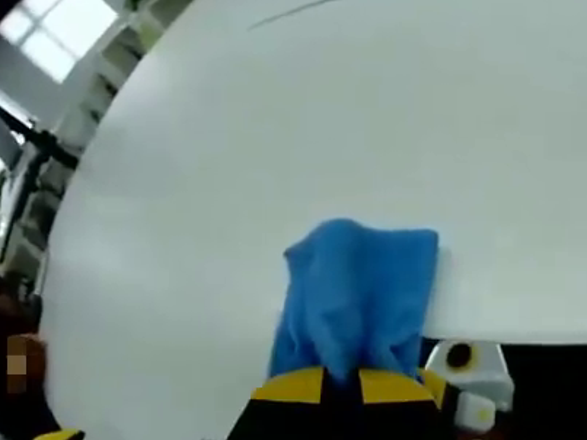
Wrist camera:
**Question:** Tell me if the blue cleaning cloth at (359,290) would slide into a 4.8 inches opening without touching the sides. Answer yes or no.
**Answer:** yes

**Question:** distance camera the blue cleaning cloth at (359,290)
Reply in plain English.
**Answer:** The blue cleaning cloth at (359,290) has a depth from the camera of 11.7 centimeters.

